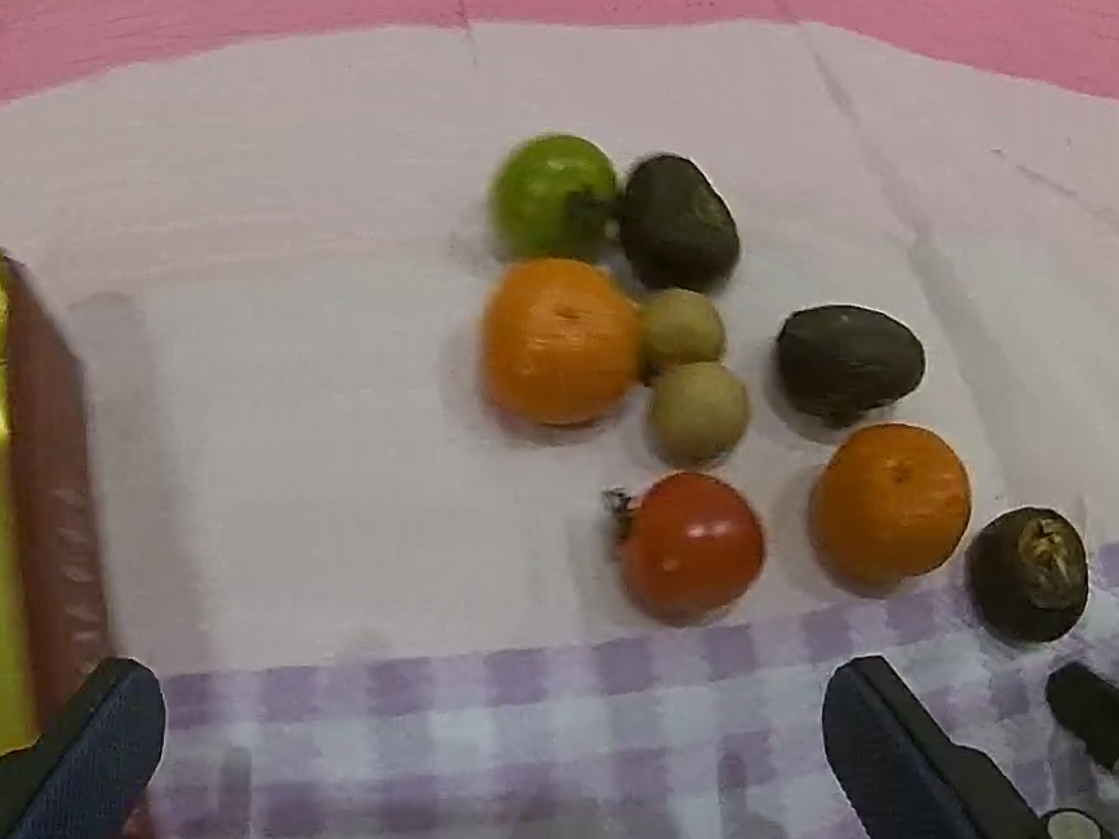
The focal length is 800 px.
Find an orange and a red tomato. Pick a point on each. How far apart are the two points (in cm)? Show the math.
Orange: at (560, 358), depth ≈ 18.3 cm
Red tomato: at (689, 538), depth ≈ 16.6 cm
Gap across the image ≈ 4.8 cm
Depth gap = 18.3 − 16.6 = 1.7 cm
Straight-line distance = √(gap across the image² + depth gap²) = √(4.8² + 1.7²) = 5.1 cm
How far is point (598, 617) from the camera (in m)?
0.181
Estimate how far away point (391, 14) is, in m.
0.298
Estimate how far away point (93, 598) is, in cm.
16.6
